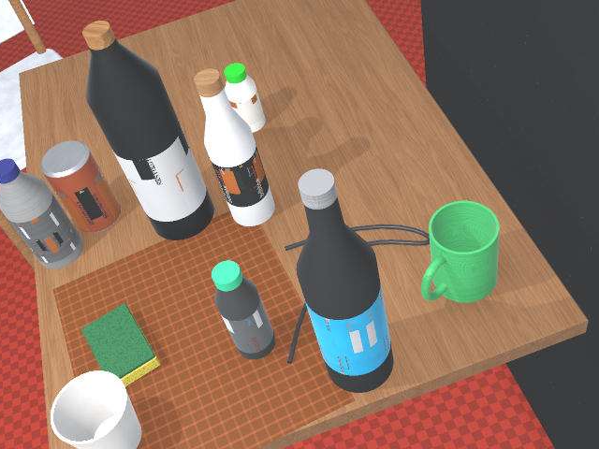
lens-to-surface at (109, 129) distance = 85.1 cm.
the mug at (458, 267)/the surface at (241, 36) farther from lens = The surface at (241, 36).
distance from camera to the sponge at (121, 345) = 87.5 cm.
